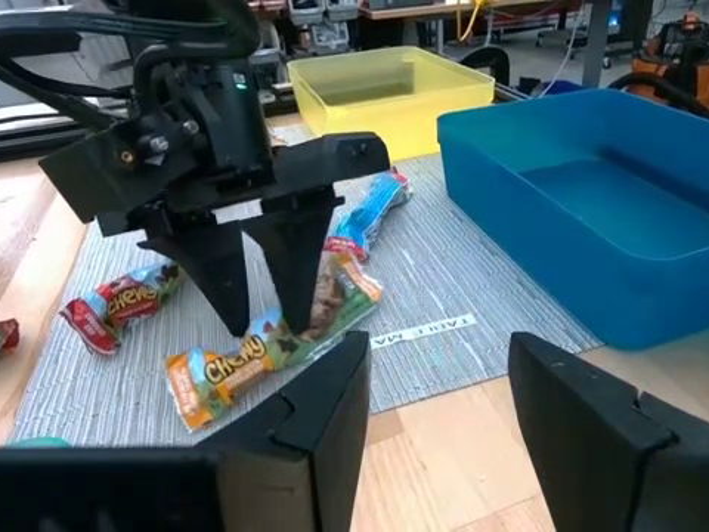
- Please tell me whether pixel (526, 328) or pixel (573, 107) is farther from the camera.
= pixel (573, 107)
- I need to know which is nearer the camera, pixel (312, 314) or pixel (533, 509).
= pixel (533, 509)
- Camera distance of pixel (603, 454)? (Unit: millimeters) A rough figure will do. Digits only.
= 65
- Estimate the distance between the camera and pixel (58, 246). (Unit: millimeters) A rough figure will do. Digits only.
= 436
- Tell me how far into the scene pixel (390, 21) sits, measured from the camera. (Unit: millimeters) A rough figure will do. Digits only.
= 2344
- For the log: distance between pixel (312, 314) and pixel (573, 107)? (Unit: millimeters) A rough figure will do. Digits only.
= 332
